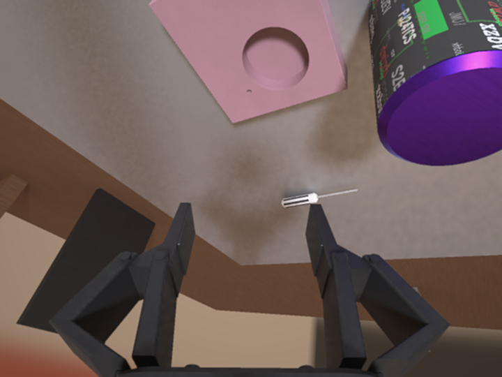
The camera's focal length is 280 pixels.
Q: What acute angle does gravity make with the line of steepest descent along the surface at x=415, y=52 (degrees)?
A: 0 degrees
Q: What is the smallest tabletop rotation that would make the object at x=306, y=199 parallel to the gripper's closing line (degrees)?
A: 34 degrees
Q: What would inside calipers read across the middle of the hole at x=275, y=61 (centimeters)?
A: 5.3 centimetres
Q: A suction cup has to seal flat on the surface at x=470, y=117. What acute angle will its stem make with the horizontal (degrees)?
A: 90 degrees
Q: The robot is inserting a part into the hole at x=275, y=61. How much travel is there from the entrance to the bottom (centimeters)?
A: 1.6 centimetres
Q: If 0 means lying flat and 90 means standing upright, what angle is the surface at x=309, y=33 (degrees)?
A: 0 degrees
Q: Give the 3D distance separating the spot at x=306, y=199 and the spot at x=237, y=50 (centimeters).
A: 23.4 centimetres
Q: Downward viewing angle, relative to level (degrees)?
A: 34 degrees
